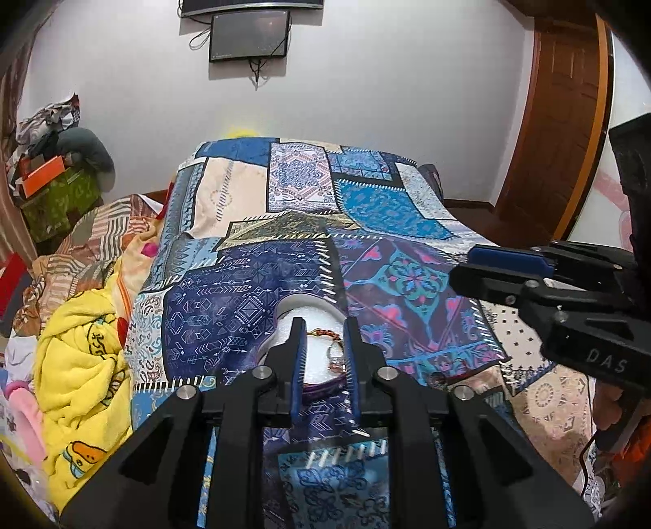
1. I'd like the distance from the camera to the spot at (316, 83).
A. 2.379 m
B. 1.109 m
B.
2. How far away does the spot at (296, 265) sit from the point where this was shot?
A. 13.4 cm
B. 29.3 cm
B.
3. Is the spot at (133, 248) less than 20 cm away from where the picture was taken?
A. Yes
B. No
B.
